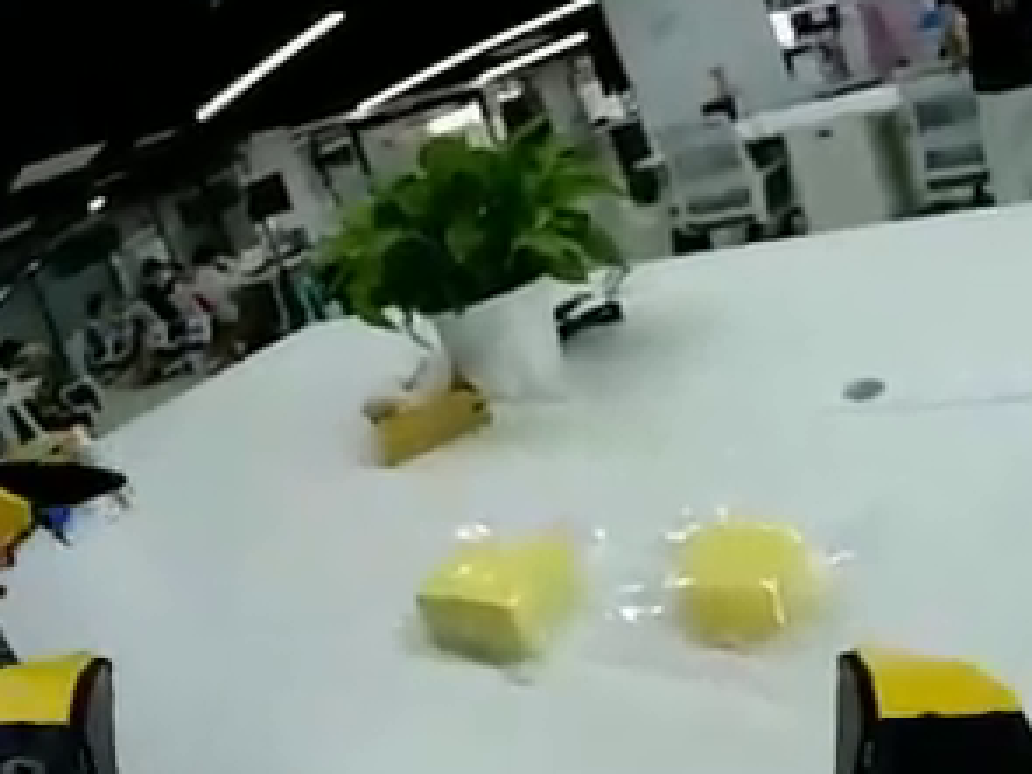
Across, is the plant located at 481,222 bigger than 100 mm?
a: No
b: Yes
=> b
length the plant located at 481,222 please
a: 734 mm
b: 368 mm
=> b
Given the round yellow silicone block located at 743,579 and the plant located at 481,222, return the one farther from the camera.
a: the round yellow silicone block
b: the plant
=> b
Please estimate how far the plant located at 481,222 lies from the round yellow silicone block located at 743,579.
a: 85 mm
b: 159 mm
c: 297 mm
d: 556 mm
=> d
